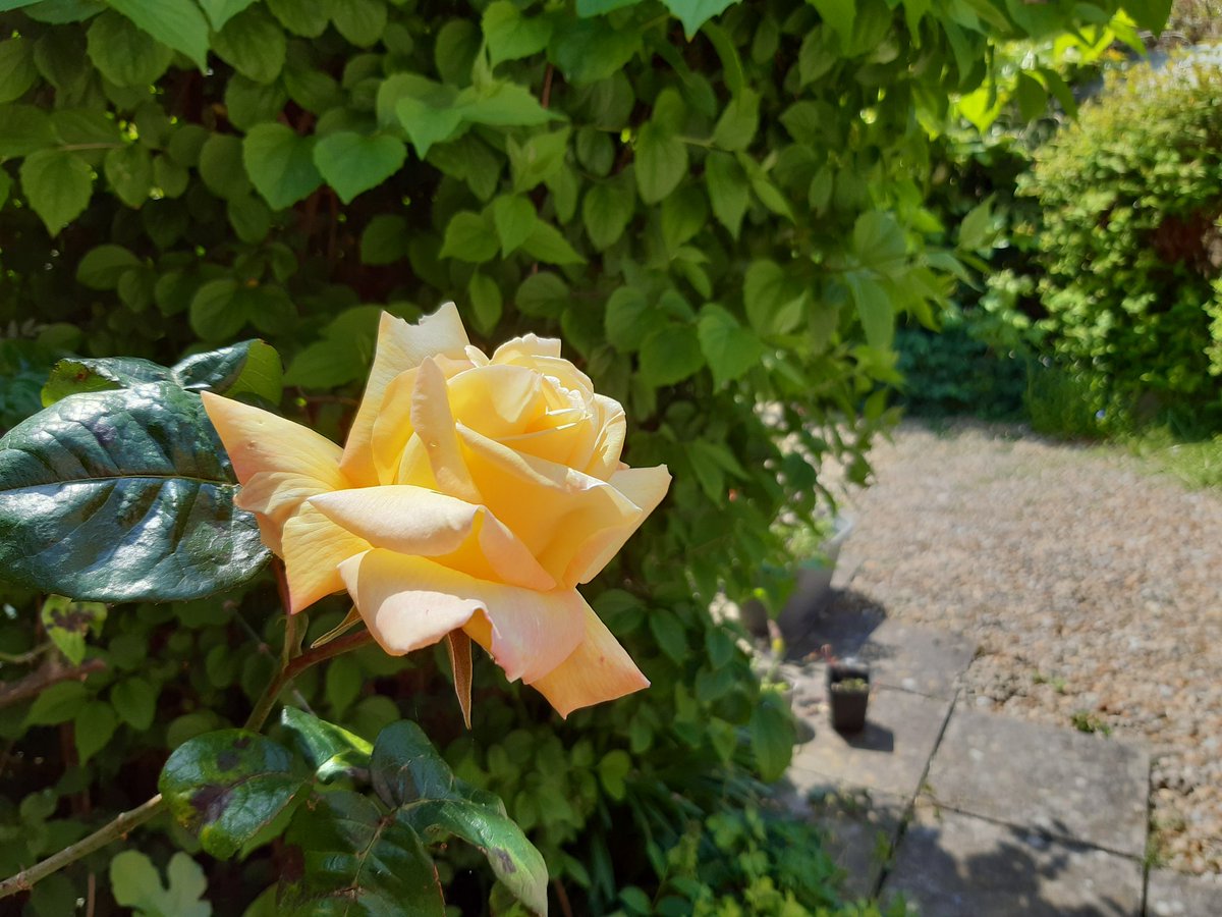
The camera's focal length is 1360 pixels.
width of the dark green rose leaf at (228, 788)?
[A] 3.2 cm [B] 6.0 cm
[A] 3.2 cm
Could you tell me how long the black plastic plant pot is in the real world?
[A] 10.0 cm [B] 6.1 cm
[A] 10.0 cm
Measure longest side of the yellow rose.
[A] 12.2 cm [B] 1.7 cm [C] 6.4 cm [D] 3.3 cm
[A] 12.2 cm
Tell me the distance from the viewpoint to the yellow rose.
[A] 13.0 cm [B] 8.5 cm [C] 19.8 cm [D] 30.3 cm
[D] 30.3 cm
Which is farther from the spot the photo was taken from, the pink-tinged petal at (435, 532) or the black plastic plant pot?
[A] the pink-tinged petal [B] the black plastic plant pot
[B] the black plastic plant pot
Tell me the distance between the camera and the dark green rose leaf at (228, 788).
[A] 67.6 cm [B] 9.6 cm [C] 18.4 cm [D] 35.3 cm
[D] 35.3 cm
